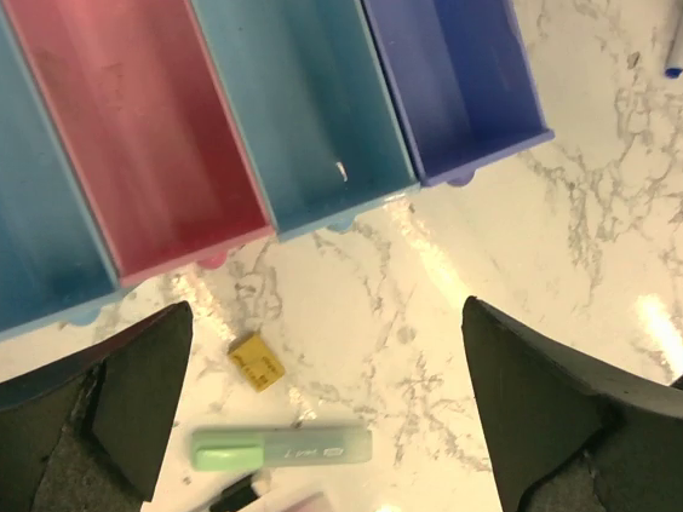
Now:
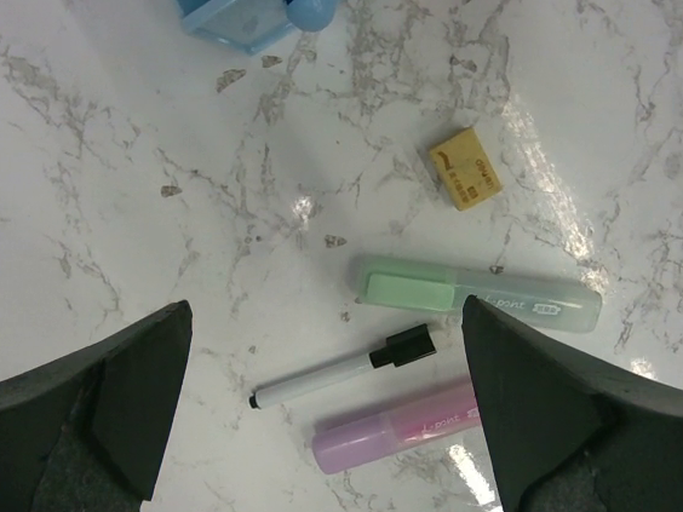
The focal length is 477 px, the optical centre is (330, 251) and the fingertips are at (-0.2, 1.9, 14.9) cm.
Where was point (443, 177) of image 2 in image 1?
[241, 371]
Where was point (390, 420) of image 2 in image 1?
out of view
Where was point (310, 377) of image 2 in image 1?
out of view
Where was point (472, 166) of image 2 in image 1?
[260, 361]
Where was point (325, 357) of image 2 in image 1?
out of view
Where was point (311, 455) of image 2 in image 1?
out of view
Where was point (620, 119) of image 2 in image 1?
[361, 310]
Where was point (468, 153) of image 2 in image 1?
[255, 354]
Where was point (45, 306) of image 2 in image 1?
out of view
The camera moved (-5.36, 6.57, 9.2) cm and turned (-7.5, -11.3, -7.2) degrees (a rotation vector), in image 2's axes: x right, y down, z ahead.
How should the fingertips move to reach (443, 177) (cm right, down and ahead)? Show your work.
Match in image 1: (241, 371)
Lens distortion: small
Corrected for the turn = (241, 371) rotated by (7.5, 11.3, 7.2) degrees = (327, 299)
Shift in y = 299 - 177 = 122 px
Pixels from centre = 299 - 251 = 48 px
Depth = (focal length · move down - pixels from centre · move ahead) / shift = (477 · 6.57 - 48 · 9.2) / 122 = (3133.89 - 441.6) / 122 = 2692.29 / 122 = 22.1 cm
Right of the camera = (x - centre x) · depth / focal length = (443 - 330) · 22.1 / 477 = 5.2 cm
Down from the camera = (y - centre y) · depth / focal length = (177 - 251) · 22.1 / 477 = -3.4 cm
From the fingertips = (right, down, depth) - fingertips = (5.2, -3.4, 22.1) - (-0.2, 1.9, 14.9) = (5.4, -5.3, 7.2) cm
If I closed now, would that point be between the fingertips? no
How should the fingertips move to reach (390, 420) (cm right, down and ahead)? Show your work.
Match in image 1: out of view, so can't triangulate
Estimated depth ≈ 25.1 cm
Right of the camera = (x - centre x) · depth / focal length = (390 - 330) · 25.1 / 477 = 3.2 cm
Down from the camera = (y - centre y) · depth / focal length = (420 - 251) · 25.1 / 477 = 8.9 cm
From the fingertips = (right, down, depth) - fingertips = (3.2, 8.9, 25.1) - (-0.2, 1.9, 14.9) = (3.4, 7.0, 10.2) cm
If I closed now, would that point be between the fingertips? no
